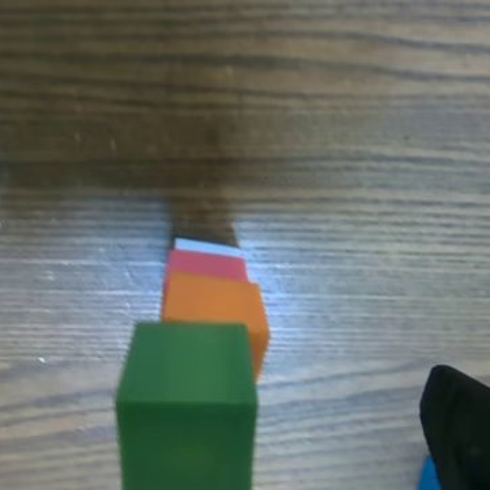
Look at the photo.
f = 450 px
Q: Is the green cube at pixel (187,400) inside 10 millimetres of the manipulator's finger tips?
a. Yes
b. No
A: b. No
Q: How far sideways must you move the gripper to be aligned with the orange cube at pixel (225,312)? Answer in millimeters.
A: 5 millimetres to the right
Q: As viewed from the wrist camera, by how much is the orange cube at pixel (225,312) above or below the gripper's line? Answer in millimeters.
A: 9 millimetres up
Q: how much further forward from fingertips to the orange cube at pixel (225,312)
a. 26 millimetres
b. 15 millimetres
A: b. 15 millimetres
